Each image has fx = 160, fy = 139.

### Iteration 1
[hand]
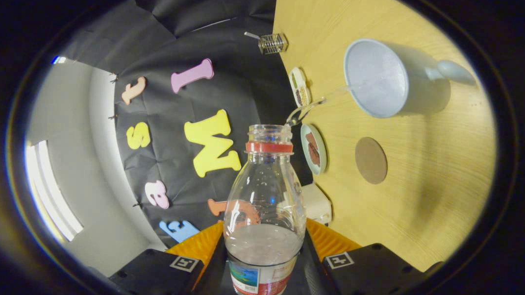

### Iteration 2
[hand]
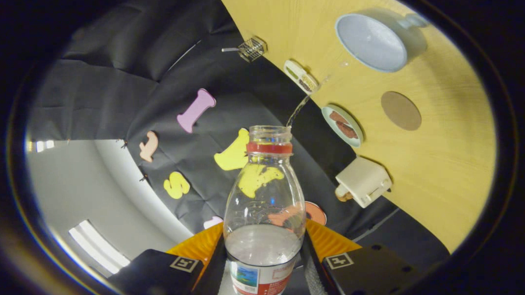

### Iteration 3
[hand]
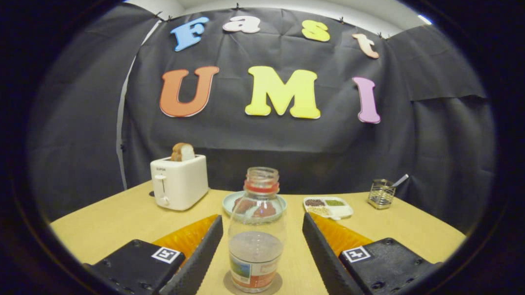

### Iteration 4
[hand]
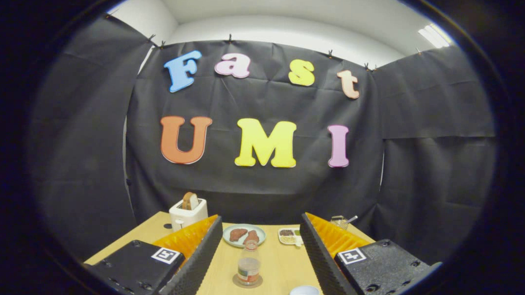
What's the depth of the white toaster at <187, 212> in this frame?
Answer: 0.498 m
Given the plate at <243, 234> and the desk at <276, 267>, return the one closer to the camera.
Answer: the desk
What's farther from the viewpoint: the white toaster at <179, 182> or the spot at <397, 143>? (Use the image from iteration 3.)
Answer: the spot at <397, 143>
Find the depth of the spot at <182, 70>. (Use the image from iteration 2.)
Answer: 0.830 m
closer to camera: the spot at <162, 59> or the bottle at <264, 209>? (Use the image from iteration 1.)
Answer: the bottle at <264, 209>
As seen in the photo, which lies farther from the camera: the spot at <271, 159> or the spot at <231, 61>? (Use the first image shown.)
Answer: the spot at <231, 61>
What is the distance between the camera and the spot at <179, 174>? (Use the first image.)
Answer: 0.858 m
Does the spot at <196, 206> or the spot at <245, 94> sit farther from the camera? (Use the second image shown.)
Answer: the spot at <196, 206>
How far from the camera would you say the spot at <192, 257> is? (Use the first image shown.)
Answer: 0.067 m
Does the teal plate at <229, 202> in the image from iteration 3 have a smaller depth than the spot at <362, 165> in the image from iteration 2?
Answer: yep
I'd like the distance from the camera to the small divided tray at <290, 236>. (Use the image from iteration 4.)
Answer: 0.593 m
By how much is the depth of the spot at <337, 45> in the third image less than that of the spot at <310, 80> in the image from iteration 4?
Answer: 0.251 m
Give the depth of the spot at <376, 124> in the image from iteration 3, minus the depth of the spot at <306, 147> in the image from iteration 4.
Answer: -0.212 m
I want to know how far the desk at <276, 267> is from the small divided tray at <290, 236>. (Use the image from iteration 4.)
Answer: 0.238 m
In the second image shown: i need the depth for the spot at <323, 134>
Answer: 0.689 m
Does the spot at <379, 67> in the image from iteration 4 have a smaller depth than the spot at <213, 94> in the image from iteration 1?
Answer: nope
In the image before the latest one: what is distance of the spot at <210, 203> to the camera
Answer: 0.456 m
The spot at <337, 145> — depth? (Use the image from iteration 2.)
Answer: 0.678 m
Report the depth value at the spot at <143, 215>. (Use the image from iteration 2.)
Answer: 1.143 m
